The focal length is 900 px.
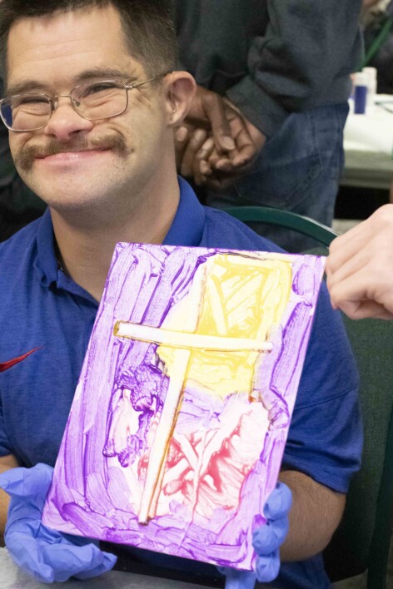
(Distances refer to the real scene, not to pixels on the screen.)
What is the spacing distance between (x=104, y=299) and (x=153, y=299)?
55mm

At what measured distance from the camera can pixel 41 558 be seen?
0.85m

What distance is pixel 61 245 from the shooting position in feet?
3.97

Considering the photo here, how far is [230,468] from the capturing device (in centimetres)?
82

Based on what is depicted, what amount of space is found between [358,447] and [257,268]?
29cm

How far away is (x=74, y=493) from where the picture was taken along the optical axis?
863 mm

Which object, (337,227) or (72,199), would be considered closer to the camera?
(72,199)

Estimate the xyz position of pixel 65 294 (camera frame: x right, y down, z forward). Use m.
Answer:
(-0.17, 0.00, 1.17)

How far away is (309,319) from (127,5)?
0.54 m

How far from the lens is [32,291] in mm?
1179

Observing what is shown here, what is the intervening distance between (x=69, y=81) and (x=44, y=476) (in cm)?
49

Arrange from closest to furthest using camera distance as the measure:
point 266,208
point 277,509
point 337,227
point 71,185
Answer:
1. point 277,509
2. point 71,185
3. point 266,208
4. point 337,227

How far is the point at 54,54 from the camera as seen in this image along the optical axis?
1.12m

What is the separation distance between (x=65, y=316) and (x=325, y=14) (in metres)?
0.73

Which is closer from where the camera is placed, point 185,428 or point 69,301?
point 185,428

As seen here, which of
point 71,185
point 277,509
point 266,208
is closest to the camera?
point 277,509

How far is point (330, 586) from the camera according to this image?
1142 mm

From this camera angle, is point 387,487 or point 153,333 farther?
point 387,487

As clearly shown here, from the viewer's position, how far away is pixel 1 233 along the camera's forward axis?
2.16 meters

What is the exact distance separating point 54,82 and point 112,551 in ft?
1.90

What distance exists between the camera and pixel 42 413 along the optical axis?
1130mm

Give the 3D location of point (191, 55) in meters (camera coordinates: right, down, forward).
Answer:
(-0.01, -0.44, 1.65)

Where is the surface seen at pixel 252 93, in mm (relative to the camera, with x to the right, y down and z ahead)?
(96, -345, 1542)
